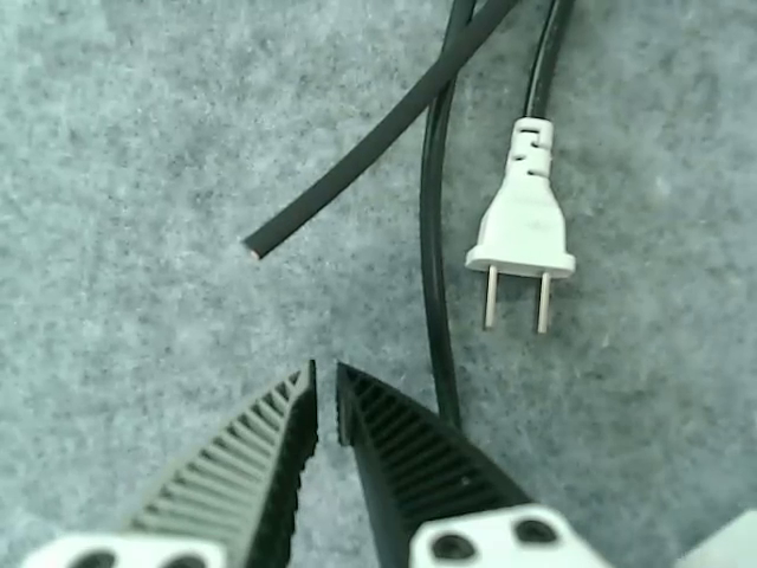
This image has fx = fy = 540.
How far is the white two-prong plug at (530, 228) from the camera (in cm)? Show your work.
Real size ≈ 2.1 cm
Edges: (486, 213), (565, 241)
Size in the image = √((565 − 486)² + (241 − 213)²) = 84 px
Distance from the camera = focal length × real size ÷ size in the image = 540 × 2.1 ÷ 84 = 13.5 cm
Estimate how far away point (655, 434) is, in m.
0.148
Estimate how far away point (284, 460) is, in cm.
9.5
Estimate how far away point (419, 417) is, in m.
0.104
